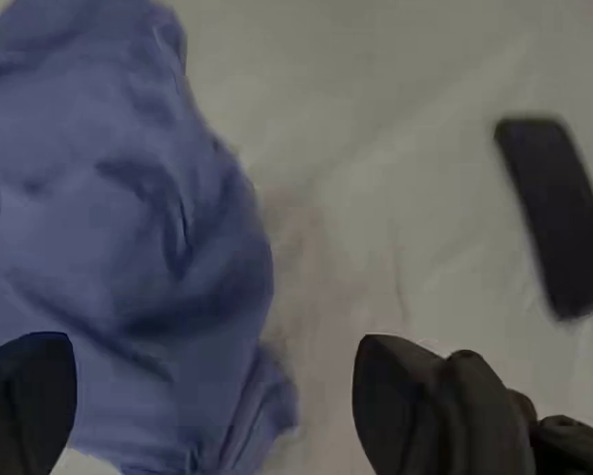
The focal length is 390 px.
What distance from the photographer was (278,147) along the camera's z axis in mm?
240

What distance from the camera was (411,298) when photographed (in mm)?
212

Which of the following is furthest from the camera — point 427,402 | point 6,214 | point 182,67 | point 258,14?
point 258,14

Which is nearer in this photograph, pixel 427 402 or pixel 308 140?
pixel 427 402

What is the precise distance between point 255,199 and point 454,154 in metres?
0.14

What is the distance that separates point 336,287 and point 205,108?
14.7 cm

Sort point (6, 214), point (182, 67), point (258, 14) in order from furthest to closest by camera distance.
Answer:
point (258, 14)
point (182, 67)
point (6, 214)

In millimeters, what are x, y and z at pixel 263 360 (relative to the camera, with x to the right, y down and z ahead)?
(-14, 61, 187)

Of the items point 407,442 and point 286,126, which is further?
point 286,126

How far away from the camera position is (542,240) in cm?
23.3

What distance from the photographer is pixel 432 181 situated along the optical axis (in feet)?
0.79

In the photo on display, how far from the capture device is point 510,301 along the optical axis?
217 mm

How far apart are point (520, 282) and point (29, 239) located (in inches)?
11.95

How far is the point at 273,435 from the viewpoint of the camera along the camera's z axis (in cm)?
17.5

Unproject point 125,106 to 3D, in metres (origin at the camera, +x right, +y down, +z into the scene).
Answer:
(-0.116, -0.088, 0.235)

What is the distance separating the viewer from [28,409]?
7.1 cm

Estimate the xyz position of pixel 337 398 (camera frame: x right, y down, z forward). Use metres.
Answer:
(0.023, 0.081, 0.188)

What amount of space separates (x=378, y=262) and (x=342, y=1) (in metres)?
0.24

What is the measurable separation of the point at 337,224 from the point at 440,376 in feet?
0.47

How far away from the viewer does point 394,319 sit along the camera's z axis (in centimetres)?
20.6

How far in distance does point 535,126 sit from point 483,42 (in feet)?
0.31

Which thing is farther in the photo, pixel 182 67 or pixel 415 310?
pixel 182 67

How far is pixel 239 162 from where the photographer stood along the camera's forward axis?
0.765 feet
